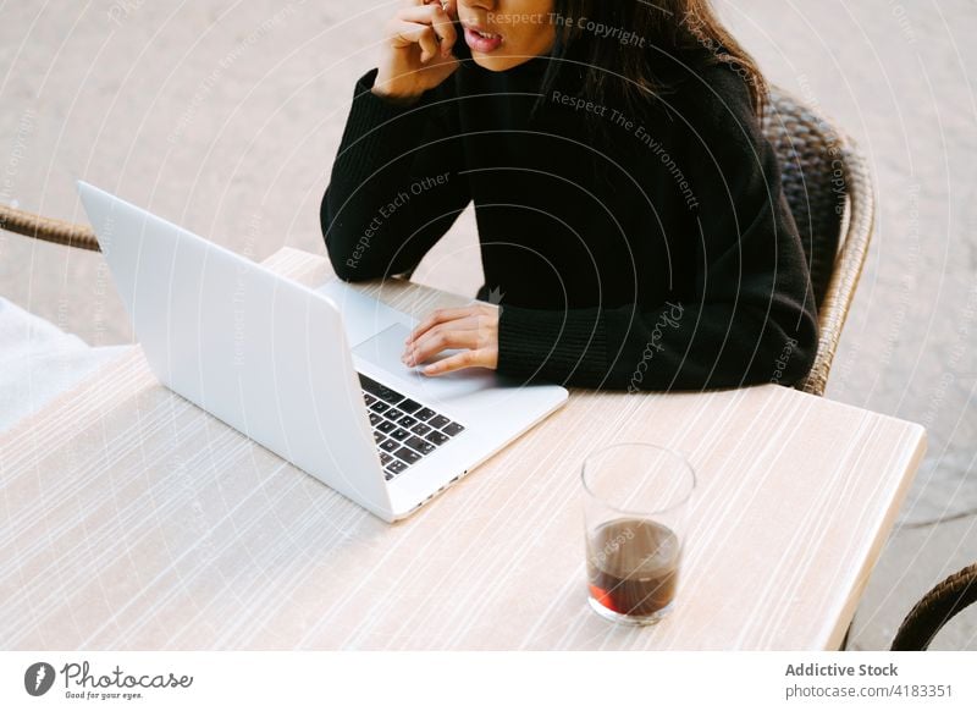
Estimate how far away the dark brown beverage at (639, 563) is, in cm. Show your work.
Opposite edges: (633, 518), (633, 621)
True size ≈ 6.1 cm
Size in the image = 621 - 518 = 103 px
Focal length ≈ 980 px
Distance from the camera = focal length * true size / size in the image = 980 * 6.1 / 103 = 58.0 cm
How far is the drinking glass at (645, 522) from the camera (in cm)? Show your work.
Opposite edges: (638, 441), (638, 624)
True size ≈ 10.8 cm
Size in the image = 624 - 441 = 183 px
Distance from the camera = focal length * true size / size in the image = 980 * 10.8 / 183 = 57.8 cm
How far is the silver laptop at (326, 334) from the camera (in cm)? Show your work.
Opposite edges: (77, 187), (535, 426)
True size ≈ 36.1 cm
Size in the image = sqrt((535 - 77)^2 + (426 - 187)^2) = 517 px
Distance from the camera = focal length * true size / size in the image = 980 * 36.1 / 517 = 68.4 cm
